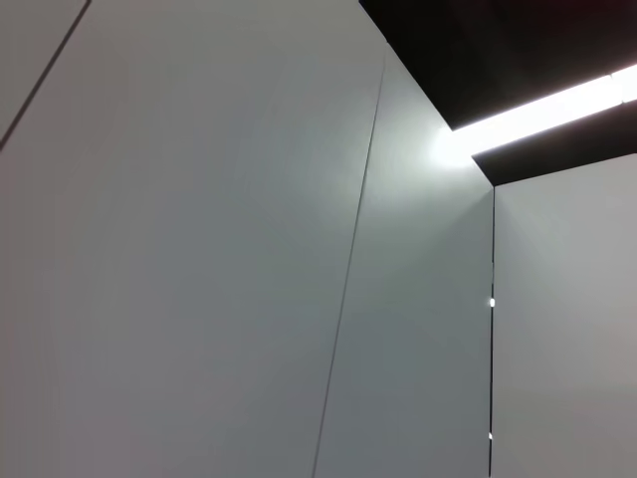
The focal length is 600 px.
<question>Is the ceiling light at (538,106) nearer the camera than the point at (321,281), or is it the reverse?</question>
<answer>The point at (321,281)</answer>
<question>How far back from the lens is the point at (630,369)?</question>
<answer>Roughly 3.0 ft</answer>
<question>Find out if the point at (18,220) is farther than 3 ft from the camera
Reply YES or NO.</question>
<answer>NO</answer>
<question>What is the depth value of the point at (483,34)?</question>
<answer>Roughly 8.8 ft</answer>
<question>Which is the far one, the point at (496,73) or the point at (308,455)?</question>
<answer>The point at (496,73)</answer>
